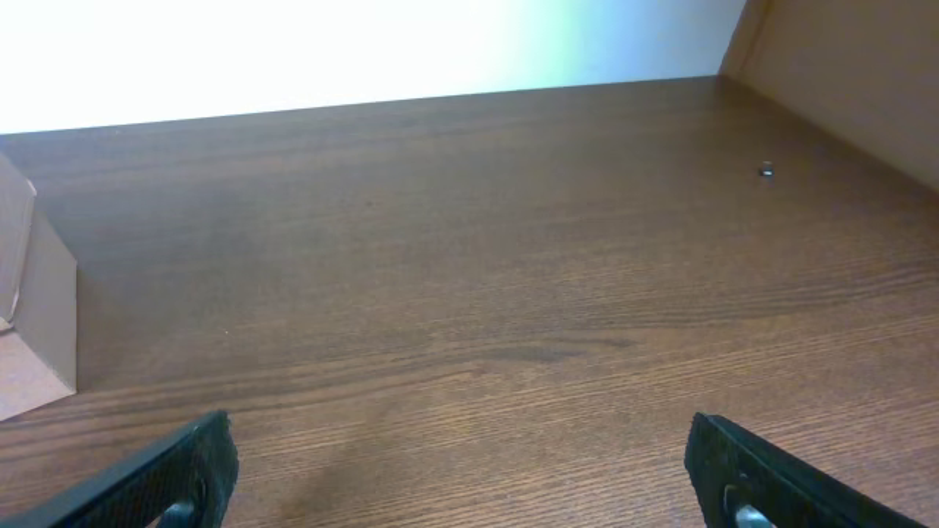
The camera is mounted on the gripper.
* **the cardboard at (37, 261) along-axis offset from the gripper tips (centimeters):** 18.2
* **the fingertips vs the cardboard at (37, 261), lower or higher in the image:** lower
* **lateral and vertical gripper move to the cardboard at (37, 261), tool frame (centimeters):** left: 25.6 / down: 4.5
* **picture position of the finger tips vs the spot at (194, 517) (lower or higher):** higher
